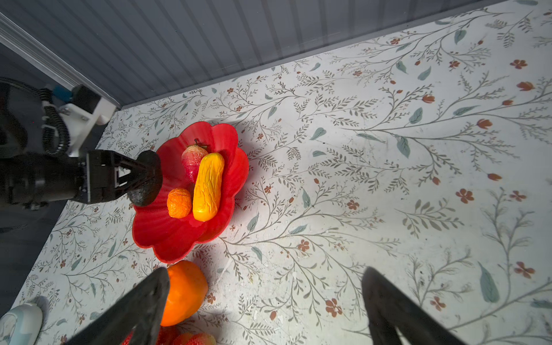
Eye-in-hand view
With image rows numbered from the top starting at zero, is the row number of the yellow oblong fruit near (211,166) smaller than that of the big orange near (188,289)?

yes

If the big orange near (188,289) were pushed sideways toward the image's nearest edge, would it go left or right?

left

